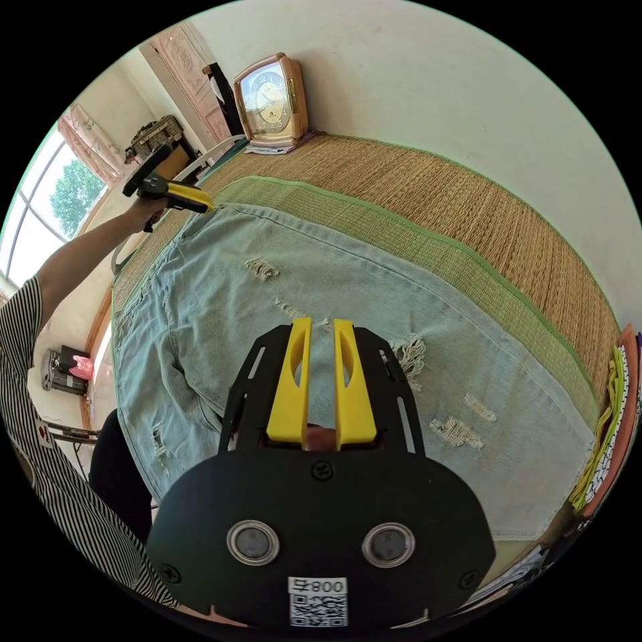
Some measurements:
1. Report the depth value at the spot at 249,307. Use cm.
From the viewpoint of this photo, the spot at 249,307 is 24.3 centimeters away.
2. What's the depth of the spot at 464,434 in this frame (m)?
Measured from the camera, the spot at 464,434 is 0.136 meters away.
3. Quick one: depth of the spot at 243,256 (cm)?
In camera coordinates, the spot at 243,256 has a depth of 27.6 centimeters.
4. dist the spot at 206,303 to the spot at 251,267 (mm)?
From the spot at 206,303 to the spot at 251,267 it is 92 millimeters.
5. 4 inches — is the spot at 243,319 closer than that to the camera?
no
